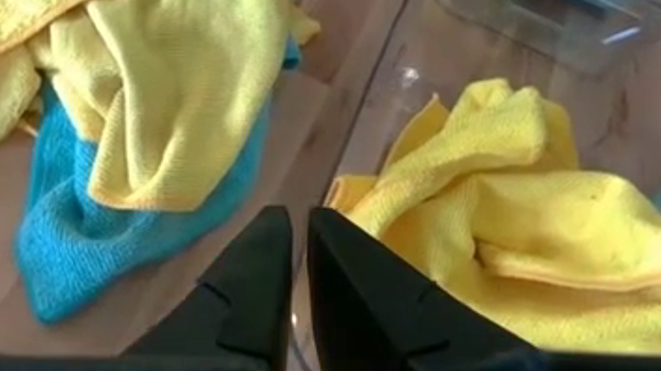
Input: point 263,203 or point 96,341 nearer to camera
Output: Point 96,341.
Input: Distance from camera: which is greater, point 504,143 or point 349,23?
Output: Point 349,23.
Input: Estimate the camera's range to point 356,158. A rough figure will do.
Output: 36 centimetres.
